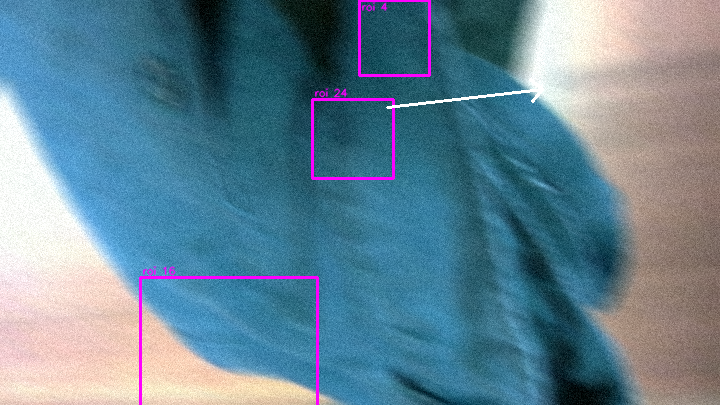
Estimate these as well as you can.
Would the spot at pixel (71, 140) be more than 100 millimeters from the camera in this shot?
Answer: yes
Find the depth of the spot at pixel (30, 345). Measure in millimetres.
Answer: 345
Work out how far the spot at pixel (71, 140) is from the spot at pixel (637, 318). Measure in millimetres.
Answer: 400
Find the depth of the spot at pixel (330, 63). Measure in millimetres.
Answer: 76
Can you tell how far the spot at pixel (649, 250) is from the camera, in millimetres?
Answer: 275
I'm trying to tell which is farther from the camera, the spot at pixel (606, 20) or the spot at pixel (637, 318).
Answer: spot at pixel (637, 318)
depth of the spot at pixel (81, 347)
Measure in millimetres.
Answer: 342
